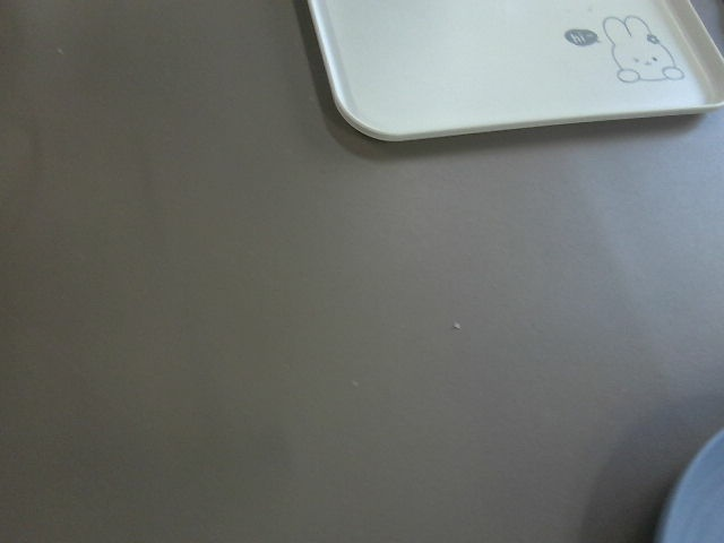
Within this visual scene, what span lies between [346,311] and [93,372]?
135mm

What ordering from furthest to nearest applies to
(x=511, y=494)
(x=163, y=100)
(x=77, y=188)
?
(x=163, y=100), (x=77, y=188), (x=511, y=494)

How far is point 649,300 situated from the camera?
0.344m

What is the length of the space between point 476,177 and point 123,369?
24.4cm

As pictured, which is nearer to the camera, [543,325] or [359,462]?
[359,462]

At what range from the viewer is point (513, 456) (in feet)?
0.944

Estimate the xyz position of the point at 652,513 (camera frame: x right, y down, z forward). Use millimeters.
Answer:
(159, 131, 288)

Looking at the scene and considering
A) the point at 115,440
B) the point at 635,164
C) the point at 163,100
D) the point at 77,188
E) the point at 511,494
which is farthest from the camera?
the point at 635,164

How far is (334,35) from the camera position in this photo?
1.275 ft

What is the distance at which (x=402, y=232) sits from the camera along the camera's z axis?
326 millimetres

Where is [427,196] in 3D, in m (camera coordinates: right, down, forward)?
(0.042, -0.051, 0.341)

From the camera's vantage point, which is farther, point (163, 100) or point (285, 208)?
point (163, 100)

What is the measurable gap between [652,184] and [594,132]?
0.056m

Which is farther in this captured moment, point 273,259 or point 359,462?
point 273,259

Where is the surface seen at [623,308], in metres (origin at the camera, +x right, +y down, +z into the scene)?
(0.168, 0.022, 0.338)

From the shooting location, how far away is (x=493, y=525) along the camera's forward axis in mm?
273

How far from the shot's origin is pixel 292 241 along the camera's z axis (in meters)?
0.312

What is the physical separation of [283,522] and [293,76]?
28.3 cm

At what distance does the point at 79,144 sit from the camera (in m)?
0.320

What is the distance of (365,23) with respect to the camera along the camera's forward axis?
399 millimetres

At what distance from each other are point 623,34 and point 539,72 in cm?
10.2

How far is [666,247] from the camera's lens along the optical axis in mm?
362

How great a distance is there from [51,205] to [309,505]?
0.220 m
